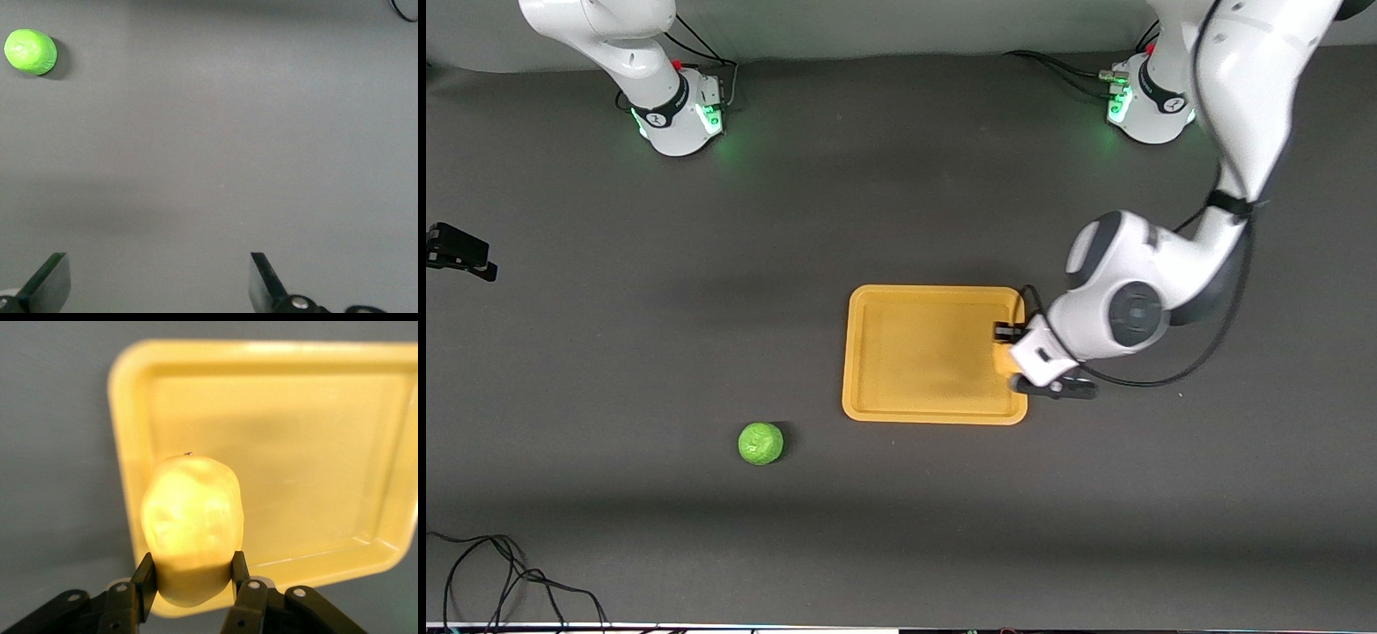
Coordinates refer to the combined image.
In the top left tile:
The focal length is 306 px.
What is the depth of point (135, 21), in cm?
53.8
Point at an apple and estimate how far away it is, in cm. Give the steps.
Location: (30, 51)
Endpoints: (24, 70), (38, 31)
Size in pixels = √((38 − 24)² + (70 − 31)²) = 41 px
Physical size ≈ 6.9 cm
Distance from the camera = focal length × physical size ÷ size in pixels = 306 × 6.9 ÷ 41 = 51.5 cm
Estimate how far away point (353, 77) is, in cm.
54.9
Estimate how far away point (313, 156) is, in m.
0.576
